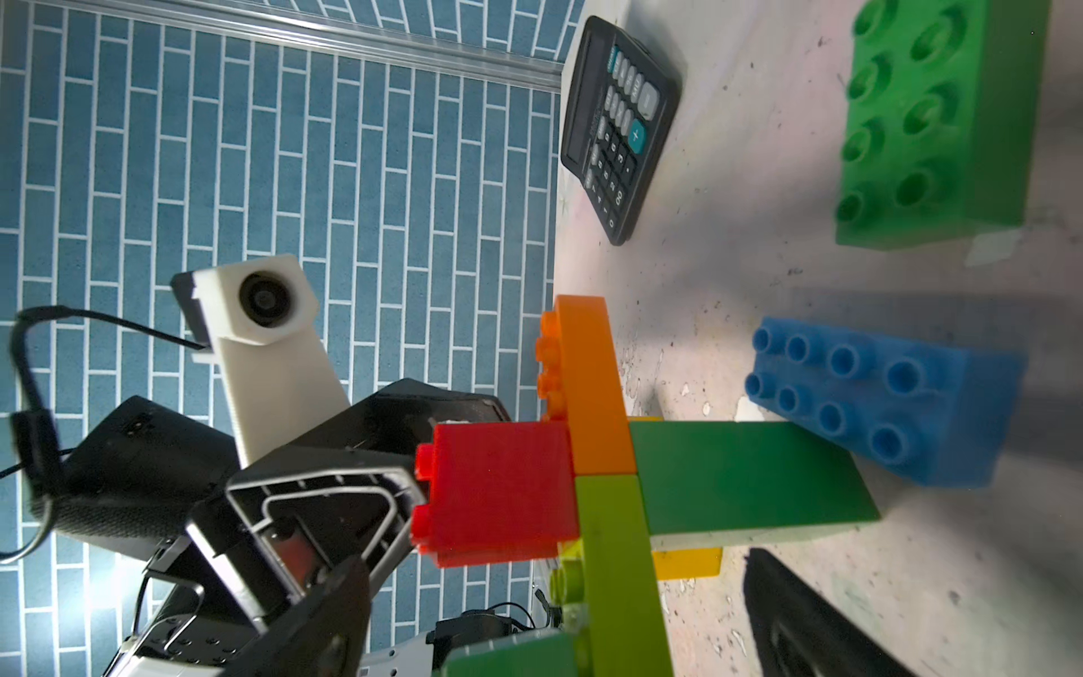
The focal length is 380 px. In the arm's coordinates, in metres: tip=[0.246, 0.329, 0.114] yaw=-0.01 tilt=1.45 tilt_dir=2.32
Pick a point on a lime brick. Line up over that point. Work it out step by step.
Lime brick: pixel (615, 575)
Where the gripper would land: (595, 567)
Gap right in the picture ~ 0.003 m
Gap up in the picture ~ -0.002 m
Picture right, in the arm's axes = (cos(yaw), sin(yaw)) = (cos(-0.01), sin(-0.01)) = (1.000, -0.010)
Picture up, in the arm's axes = (-sin(yaw), cos(yaw)) = (0.010, 1.000)
Move = gap right * picture right + gap up * picture up = 0.003 * (1.000, -0.010) + (-0.002) * (0.010, 1.000) = (0.003, -0.002) m
Goal = tip + move = (0.246, 0.329) + (0.003, -0.002) = (0.249, 0.327) m
Length of the move = sqrt(0.003**2 + (-0.002)**2) = 0.004 m
Lined up before moving (within 0.02 m)? 0.004 < 0.02, so yes
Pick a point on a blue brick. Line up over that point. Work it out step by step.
Blue brick: pixel (879, 398)
Where the gripper would land: (595, 567)
Gap right in the picture ~ 0.024 m
Gap up in the picture ~ 0.039 m
Picture right, in the arm's axes = (cos(yaw), sin(yaw)) = (cos(-0.01), sin(-0.01)) = (1.000, -0.010)
Picture up, in the arm's axes = (-sin(yaw), cos(yaw)) = (0.010, 1.000)
Move = gap right * picture right + gap up * picture up = 0.024 * (1.000, -0.010) + 0.039 * (0.010, 1.000) = (0.024, 0.039) m
Goal = tip + move = (0.246, 0.329) + (0.024, 0.039) = (0.270, 0.368) m
Length of the move = sqrt(0.024**2 + 0.039**2) = 0.046 m
Lined up before moving (within 0.02 m)? 0.046 >= 0.02, so no
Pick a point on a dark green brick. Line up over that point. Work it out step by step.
Dark green brick: pixel (745, 474)
Where the gripper would land: (595, 567)
Gap right in the picture ~ -0.003 m
Gap up in the picture ~ 0.022 m
Picture right, in the arm's axes = (cos(yaw), sin(yaw)) = (cos(-0.01), sin(-0.01)) = (1.000, -0.010)
Picture up, in the arm's axes = (-sin(yaw), cos(yaw)) = (0.010, 1.000)
Move = gap right * picture right + gap up * picture up = -0.003 * (1.000, -0.010) + 0.022 * (0.010, 1.000) = (-0.003, 0.022) m
Goal = tip + move = (0.246, 0.329) + (-0.003, 0.022) = (0.243, 0.351) m
Length of the move = sqrt((-0.003)**2 + 0.022**2) = 0.022 m
Lined up before moving (within 0.02 m)? 0.022 >= 0.02, so no
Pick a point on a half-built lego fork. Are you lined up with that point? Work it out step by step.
Half-built lego fork: pixel (603, 469)
Where the gripper would land: (595, 567)
Gap right in the picture ~ -0.003 m
Gap up in the picture ~ 0.022 m
Picture right, in the arm's axes = (cos(yaw), sin(yaw)) = (cos(-0.01), sin(-0.01)) = (1.000, -0.010)
Picture up, in the arm's axes = (-sin(yaw), cos(yaw)) = (0.010, 1.000)
Move = gap right * picture right + gap up * picture up = -0.003 * (1.000, -0.010) + 0.022 * (0.010, 1.000) = (-0.003, 0.022) m
Goal = tip + move = (0.246, 0.329) + (-0.003, 0.022) = (0.243, 0.351) m
Length of the move = sqrt((-0.003)**2 + 0.022**2) = 0.022 m
Lined up (within 0.02 m)? 0.022 >= 0.02, so no
